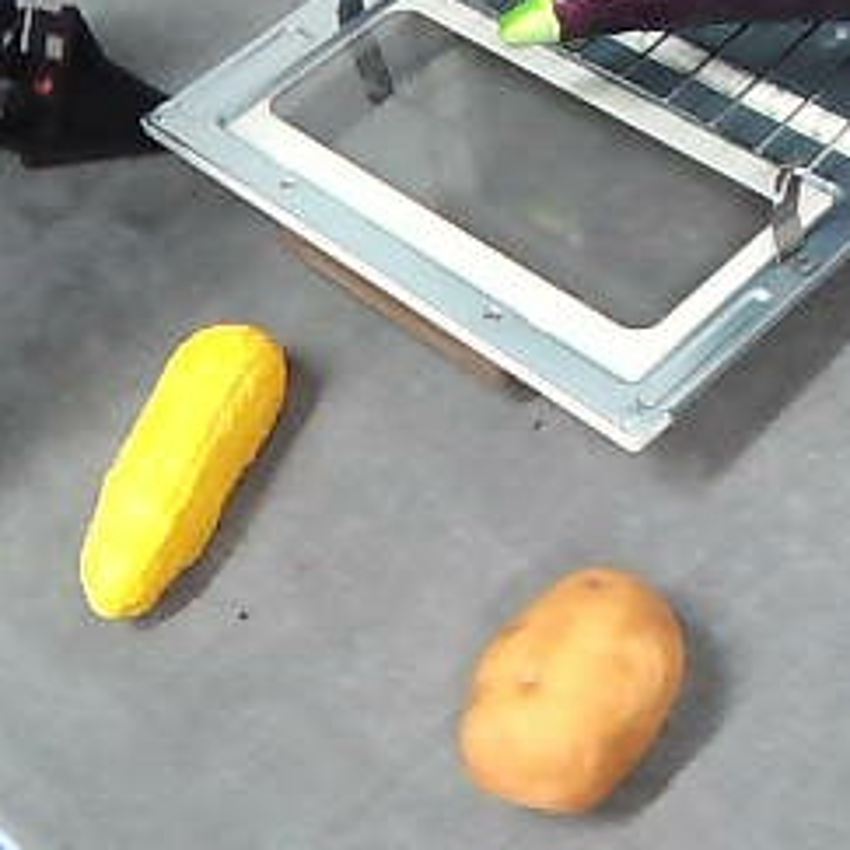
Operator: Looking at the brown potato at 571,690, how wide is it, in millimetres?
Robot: 65 mm
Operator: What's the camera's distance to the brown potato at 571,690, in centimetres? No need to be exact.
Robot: 50 cm
